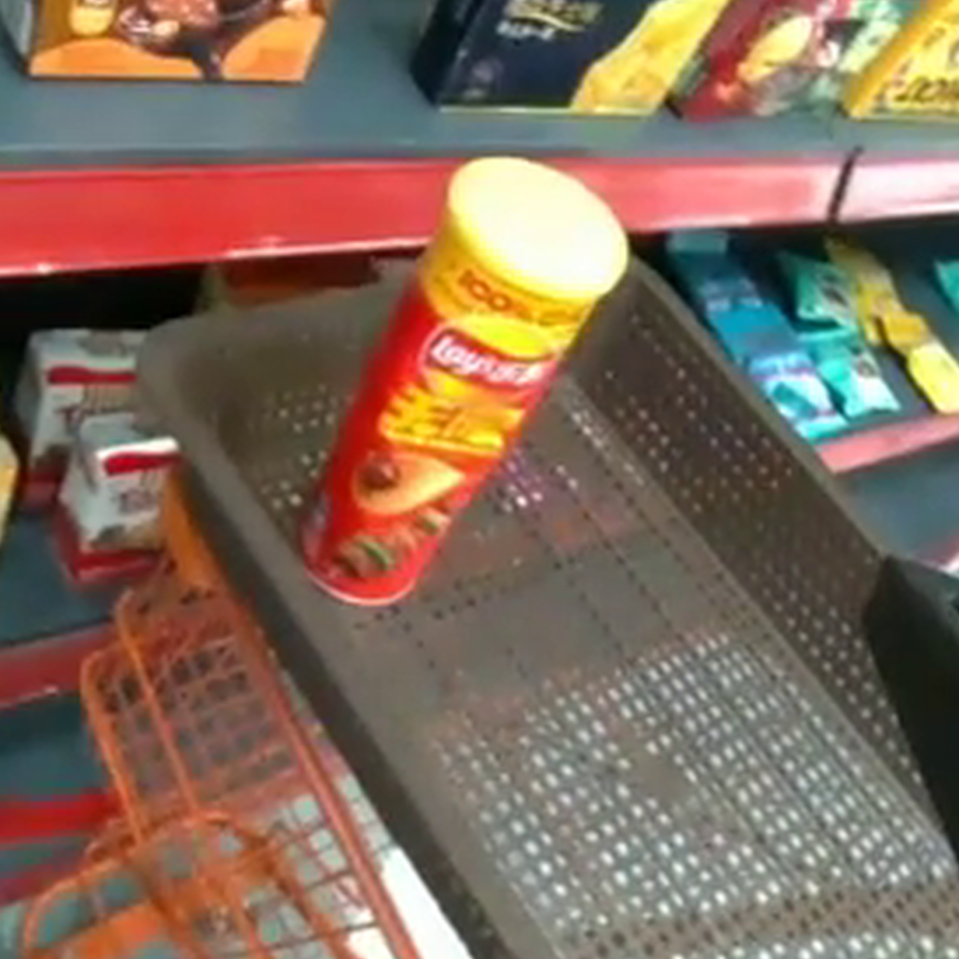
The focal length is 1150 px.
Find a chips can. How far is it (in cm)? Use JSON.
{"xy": [519, 271], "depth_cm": 39.6}
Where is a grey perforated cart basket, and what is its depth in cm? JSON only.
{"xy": [607, 712], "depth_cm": 58.6}
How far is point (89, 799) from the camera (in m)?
1.182
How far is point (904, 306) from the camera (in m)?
1.453
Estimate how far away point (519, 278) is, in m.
0.397
